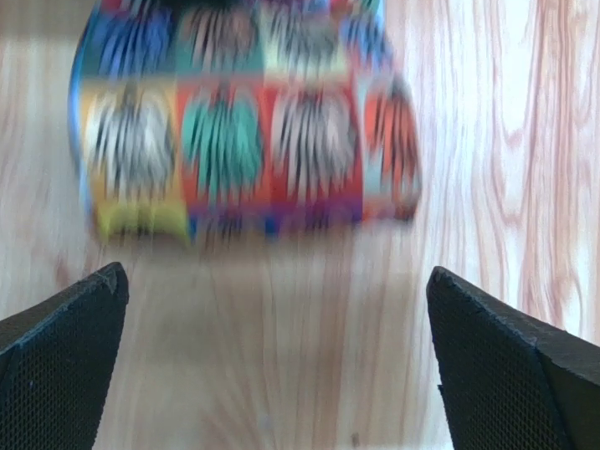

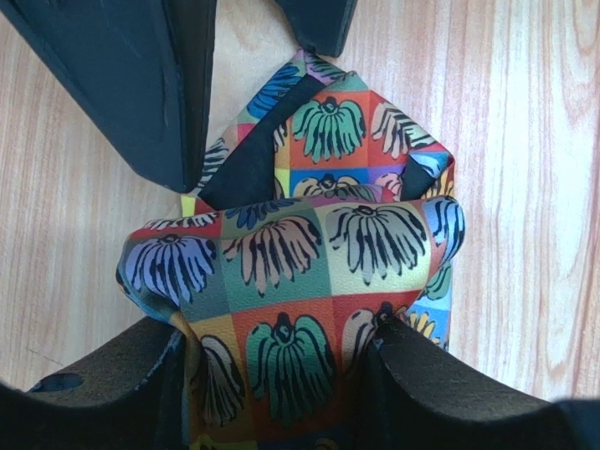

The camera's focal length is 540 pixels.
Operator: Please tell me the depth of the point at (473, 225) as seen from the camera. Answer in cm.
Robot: It's roughly 16.3 centimetres from the lens.
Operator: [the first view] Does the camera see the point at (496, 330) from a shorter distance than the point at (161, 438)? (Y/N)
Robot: Y
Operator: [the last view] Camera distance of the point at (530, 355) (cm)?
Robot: Around 16.4 centimetres.
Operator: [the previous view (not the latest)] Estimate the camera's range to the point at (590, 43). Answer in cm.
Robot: It's roughly 16.8 centimetres from the lens.
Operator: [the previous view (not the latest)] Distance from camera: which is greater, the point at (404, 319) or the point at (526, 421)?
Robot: The point at (404, 319), it's more distant.
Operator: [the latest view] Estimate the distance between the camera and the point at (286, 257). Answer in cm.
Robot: Roughly 10.0 centimetres.
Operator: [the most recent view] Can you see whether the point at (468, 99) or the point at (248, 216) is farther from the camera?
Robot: The point at (468, 99) lies farther out.
